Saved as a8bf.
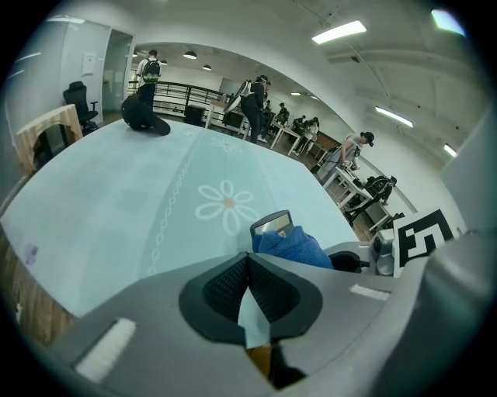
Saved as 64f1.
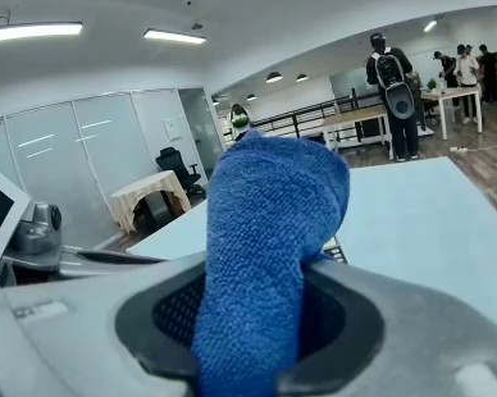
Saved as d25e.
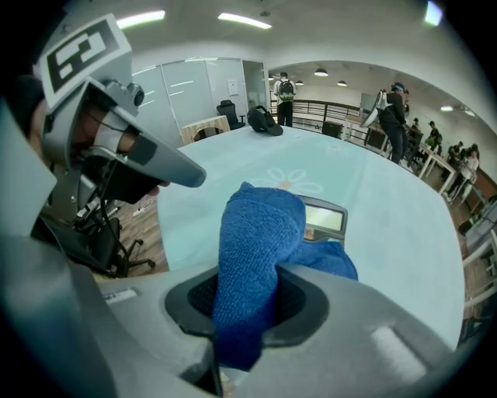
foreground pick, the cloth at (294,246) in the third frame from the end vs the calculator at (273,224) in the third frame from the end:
The cloth.
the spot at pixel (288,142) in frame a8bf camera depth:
5155mm.
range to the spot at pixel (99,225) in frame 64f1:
2695mm.
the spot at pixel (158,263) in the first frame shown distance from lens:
130mm.
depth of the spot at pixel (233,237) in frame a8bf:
209mm.
